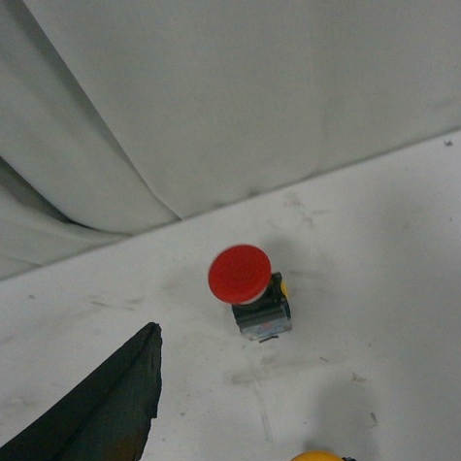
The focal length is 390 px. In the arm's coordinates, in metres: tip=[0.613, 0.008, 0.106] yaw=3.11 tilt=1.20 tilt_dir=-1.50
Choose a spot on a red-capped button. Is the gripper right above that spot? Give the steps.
Red-capped button: pixel (240, 272)
Spot straight below the gripper: (353, 446)
Error right in the picture ~ -0.050 m
Error up in the picture ~ 0.078 m
Picture right, in the arm's axes = (cos(yaw), sin(yaw)) = (cos(3.11), sin(3.11)) = (-1.000, 0.032)
Picture up, in the arm's axes = (-sin(yaw), cos(yaw)) = (-0.032, -1.000)
Move = error right * picture right + error up * picture up = -0.050 * (-1.000, 0.032) + 0.078 * (-0.032, -1.000) = (0.048, -0.080) m
New position = tip + move = (0.613, 0.008) + (0.048, -0.080) = (0.661, -0.072) m
Distance to move = sqrt(0.048**2 + (-0.080)**2) = 0.093 m
Lined up (within 0.02 m)? 0.093 >= 0.02, so no
